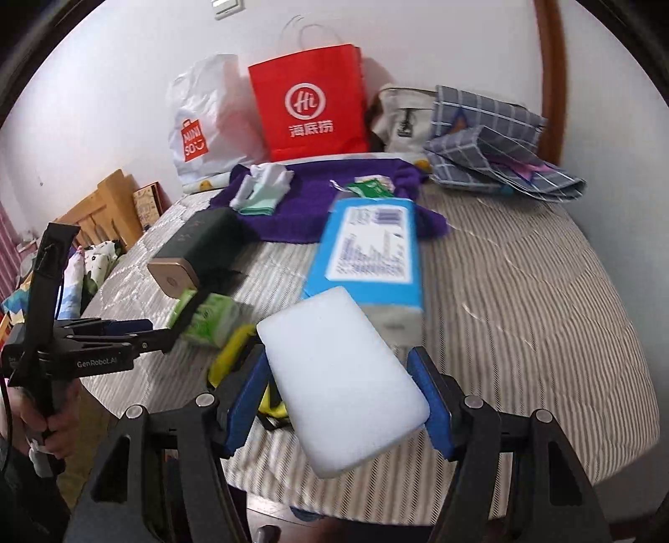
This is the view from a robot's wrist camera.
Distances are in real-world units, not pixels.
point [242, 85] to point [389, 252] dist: 23 inches.
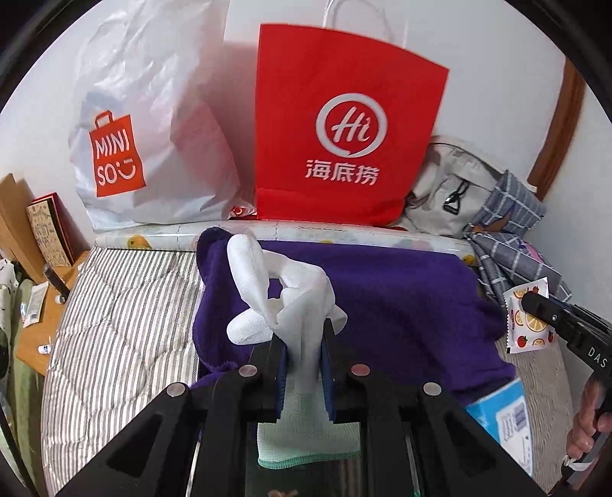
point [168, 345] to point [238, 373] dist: 7 inches.
